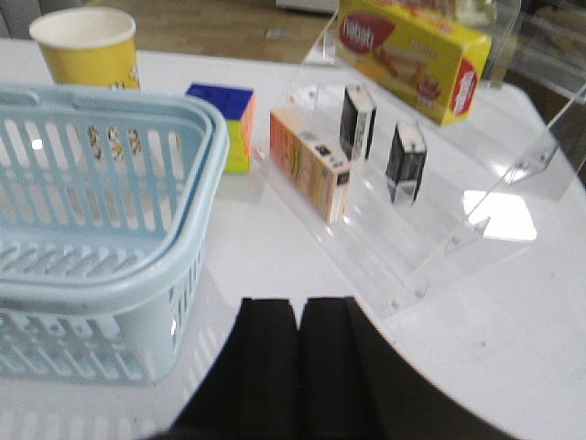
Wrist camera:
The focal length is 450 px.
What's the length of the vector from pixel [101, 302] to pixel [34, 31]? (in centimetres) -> 43.6 cm
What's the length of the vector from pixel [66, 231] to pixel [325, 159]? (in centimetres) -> 30.0 cm
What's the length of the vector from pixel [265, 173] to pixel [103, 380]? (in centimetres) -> 33.4 cm
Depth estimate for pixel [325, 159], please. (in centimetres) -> 51.2 cm
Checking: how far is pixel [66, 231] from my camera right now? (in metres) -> 0.505 m
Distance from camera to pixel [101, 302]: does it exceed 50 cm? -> no
